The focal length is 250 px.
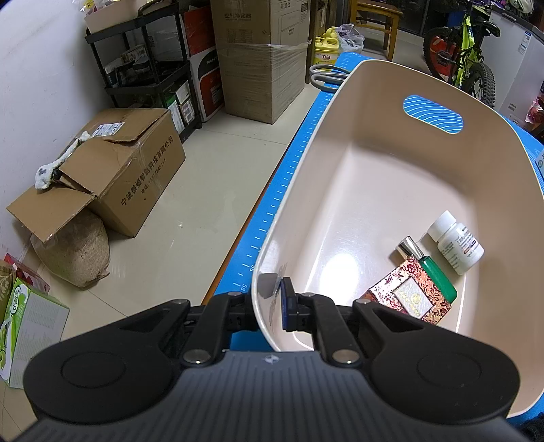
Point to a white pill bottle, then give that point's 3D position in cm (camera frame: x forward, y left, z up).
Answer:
[456, 246], at (20.3, -17.7, -2.3)

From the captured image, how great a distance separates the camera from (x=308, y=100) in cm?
113.6

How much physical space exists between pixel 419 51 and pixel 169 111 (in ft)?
7.74

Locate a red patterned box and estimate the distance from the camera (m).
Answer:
[410, 295], 0.172 m

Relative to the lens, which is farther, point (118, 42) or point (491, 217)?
point (118, 42)

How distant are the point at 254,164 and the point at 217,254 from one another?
370mm

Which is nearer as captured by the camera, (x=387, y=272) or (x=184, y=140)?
(x=387, y=272)

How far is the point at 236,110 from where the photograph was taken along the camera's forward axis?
1054 millimetres

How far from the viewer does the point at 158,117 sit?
2.351 ft

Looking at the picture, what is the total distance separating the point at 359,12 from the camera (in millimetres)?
1377

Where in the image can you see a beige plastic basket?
(326, 135)

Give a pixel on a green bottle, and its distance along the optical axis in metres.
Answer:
(432,268), 0.183 metres

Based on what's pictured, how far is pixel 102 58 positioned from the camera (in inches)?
25.74

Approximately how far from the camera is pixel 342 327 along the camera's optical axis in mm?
73

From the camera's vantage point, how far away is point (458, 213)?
0.25m

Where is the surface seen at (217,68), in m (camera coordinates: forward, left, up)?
(0.911, 0.246, 0.653)

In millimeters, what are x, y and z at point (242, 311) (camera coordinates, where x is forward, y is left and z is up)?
(94, 13, -34)

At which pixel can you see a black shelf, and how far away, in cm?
[149, 68], 70.5 cm

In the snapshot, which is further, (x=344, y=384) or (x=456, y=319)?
(x=456, y=319)

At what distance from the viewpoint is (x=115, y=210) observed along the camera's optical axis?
633 millimetres

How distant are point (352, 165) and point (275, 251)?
213 mm

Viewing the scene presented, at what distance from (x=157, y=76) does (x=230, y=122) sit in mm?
415
